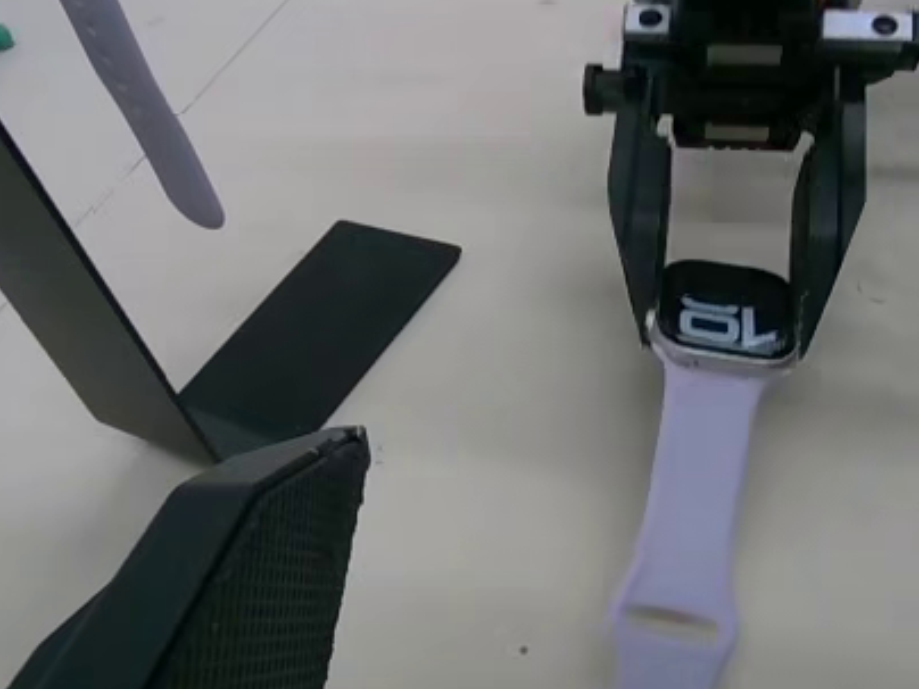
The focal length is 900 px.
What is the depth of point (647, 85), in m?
0.243
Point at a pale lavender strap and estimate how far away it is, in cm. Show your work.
Pixel: (676, 624)
Opposite edges: (631, 571), (731, 588)
Size in pixels = sqrt((731 - 631)**2 + (588 - 571)**2) = 101 px
True size ~ 2.6 cm
Distance = focal length * true size / size in pixels = 900 * 2.6 / 101 = 23.2 cm
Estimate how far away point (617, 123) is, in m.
0.246
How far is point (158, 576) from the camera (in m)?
0.065
